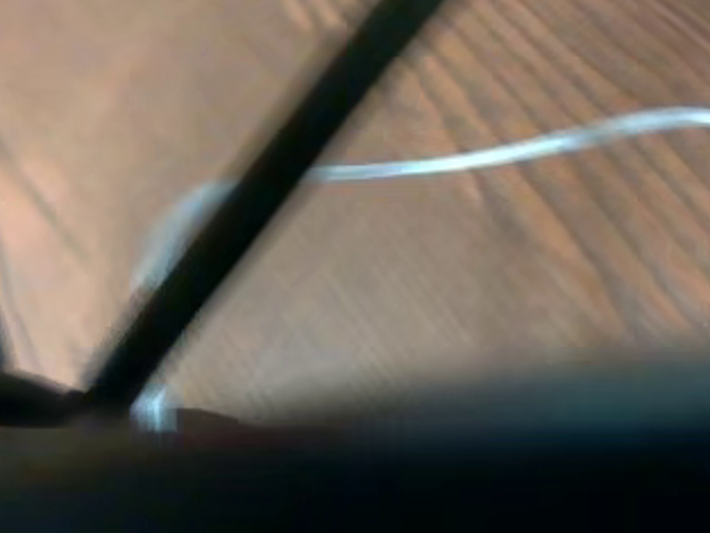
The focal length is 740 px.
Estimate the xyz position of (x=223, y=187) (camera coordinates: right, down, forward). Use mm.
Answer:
(-69, -41, 386)

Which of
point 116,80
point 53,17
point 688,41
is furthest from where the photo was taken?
point 53,17

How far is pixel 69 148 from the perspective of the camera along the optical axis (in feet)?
1.491

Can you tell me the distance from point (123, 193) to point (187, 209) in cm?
5.2

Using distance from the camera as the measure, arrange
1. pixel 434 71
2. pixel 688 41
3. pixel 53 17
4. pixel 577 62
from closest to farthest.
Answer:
1. pixel 688 41
2. pixel 577 62
3. pixel 434 71
4. pixel 53 17

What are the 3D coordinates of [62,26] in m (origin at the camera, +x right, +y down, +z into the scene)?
(-0.188, -0.154, 0.479)

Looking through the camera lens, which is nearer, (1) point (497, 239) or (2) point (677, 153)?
(2) point (677, 153)

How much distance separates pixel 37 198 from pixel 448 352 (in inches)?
11.61

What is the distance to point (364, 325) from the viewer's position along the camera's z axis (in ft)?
1.081

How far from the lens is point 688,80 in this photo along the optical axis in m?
0.280

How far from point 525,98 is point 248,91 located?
149 millimetres

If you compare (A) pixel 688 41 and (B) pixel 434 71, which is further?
(B) pixel 434 71

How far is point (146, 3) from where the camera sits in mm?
440

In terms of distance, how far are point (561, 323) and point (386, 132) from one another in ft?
0.392

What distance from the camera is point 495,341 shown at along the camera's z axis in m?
0.299

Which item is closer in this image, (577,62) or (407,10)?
(577,62)

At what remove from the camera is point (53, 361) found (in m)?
0.430

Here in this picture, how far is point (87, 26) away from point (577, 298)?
1.148 ft

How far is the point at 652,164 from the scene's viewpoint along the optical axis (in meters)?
0.281

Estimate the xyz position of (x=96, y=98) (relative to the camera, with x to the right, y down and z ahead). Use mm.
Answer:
(-157, -101, 448)

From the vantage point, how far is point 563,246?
292 millimetres

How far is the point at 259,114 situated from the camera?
38.2 centimetres

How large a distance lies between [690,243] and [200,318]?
23.2 cm
